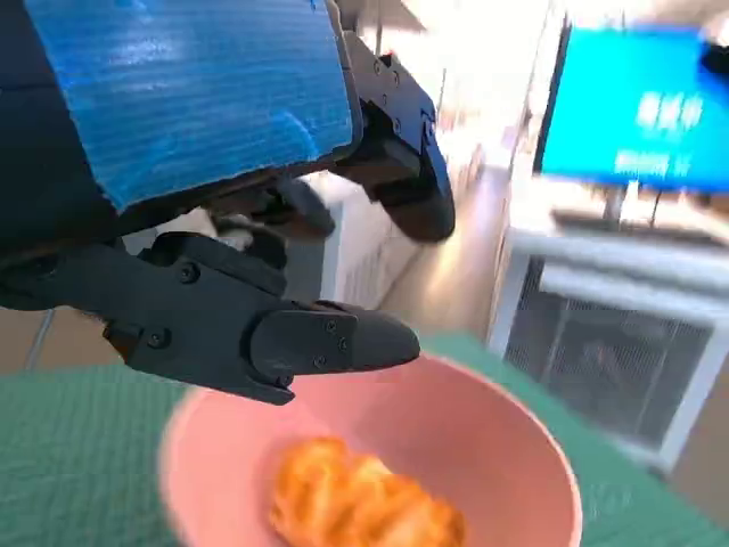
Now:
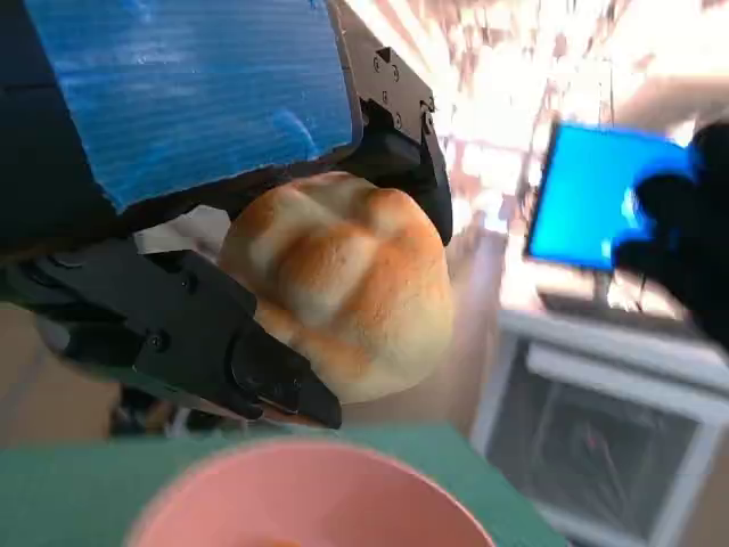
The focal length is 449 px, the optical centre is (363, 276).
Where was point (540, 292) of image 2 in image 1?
[551, 212]
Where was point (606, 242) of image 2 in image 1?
[619, 154]
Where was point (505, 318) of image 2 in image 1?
[516, 238]
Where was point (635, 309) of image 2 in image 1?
[646, 224]
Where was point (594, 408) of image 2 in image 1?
[606, 324]
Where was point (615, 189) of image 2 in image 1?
[628, 96]
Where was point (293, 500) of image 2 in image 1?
[325, 394]
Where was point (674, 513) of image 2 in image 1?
[684, 417]
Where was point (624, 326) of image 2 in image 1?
[637, 239]
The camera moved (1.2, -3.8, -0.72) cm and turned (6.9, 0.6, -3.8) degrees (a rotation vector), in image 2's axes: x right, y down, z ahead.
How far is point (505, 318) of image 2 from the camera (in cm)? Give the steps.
In image 1: (516, 238)
Lens distortion: small
With the camera's turn undone = (516, 238) rotated by (-6.9, -0.6, 3.8) degrees = (511, 302)
Parallax in y = 302 - 318 = -16 px
Pixels from centre = 302 - 276 = 26 px
Depth = (focal length * move down - pixels from centre * move ahead) / parallax = (449 * (-3.8) - 26 * (-0.72)) / (-16) = (-1706.2 - (-18.72)) / (-16) = -1687.48 / (-16) = 105.5 cm
